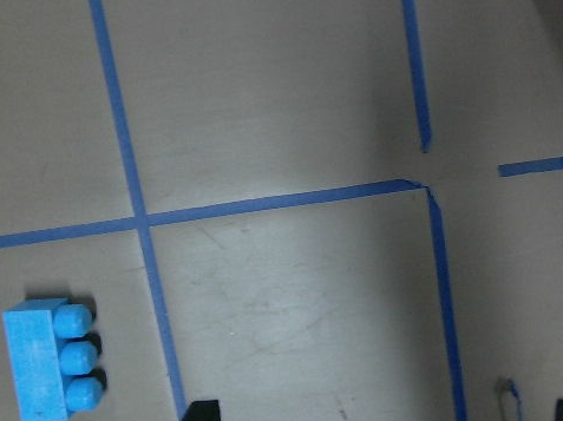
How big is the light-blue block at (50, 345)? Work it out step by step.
Actual span ~ 9.8 cm
Endpoints: (44, 300), (62, 420)
Span in the image = sqrt((62 - 44)**2 + (420 - 300)**2) = 121 px
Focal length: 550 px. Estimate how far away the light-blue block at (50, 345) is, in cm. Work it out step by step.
Depth = focal length * actual span / span in the image = 550 * 9.8 / 121 = 44.5 cm
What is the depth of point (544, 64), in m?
0.438
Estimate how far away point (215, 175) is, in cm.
44.5
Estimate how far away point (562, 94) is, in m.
0.442
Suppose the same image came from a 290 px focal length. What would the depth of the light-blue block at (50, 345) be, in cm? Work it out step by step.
Depth = focal length * actual span / span in the image = 290 * 9.8 / 121 = 23.5 cm
